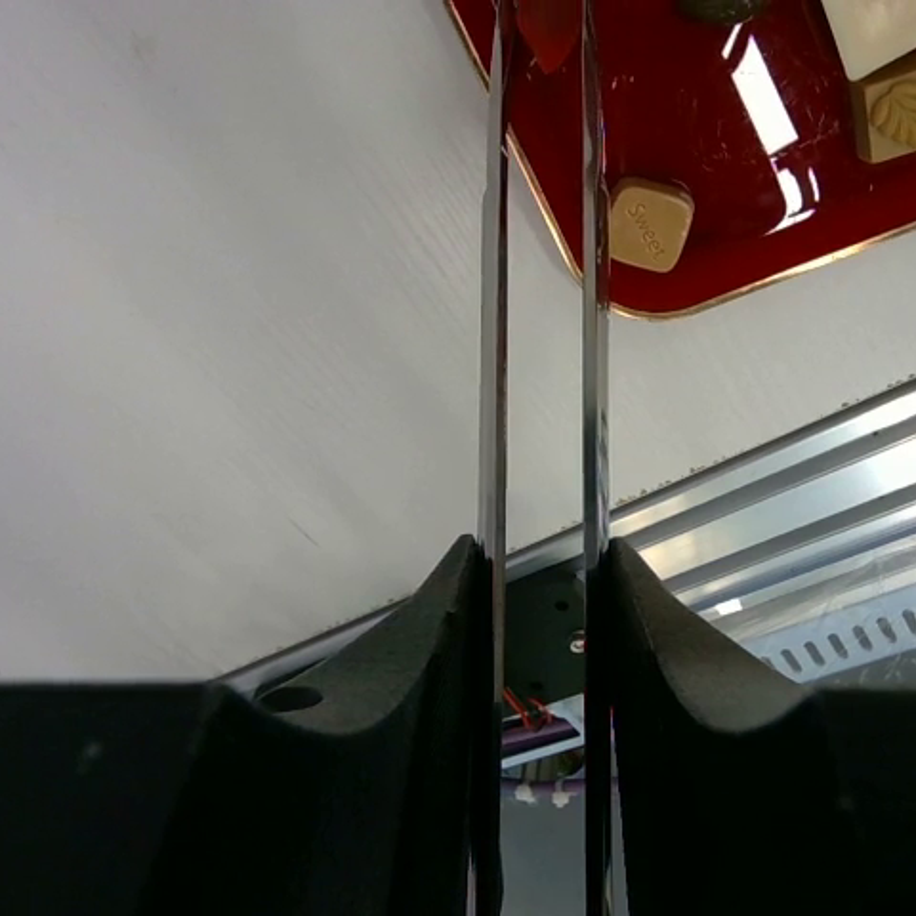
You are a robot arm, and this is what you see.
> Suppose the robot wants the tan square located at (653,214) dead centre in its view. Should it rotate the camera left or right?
right
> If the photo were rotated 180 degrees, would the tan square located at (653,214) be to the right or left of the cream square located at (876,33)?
right
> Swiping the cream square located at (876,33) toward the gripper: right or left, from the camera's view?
left
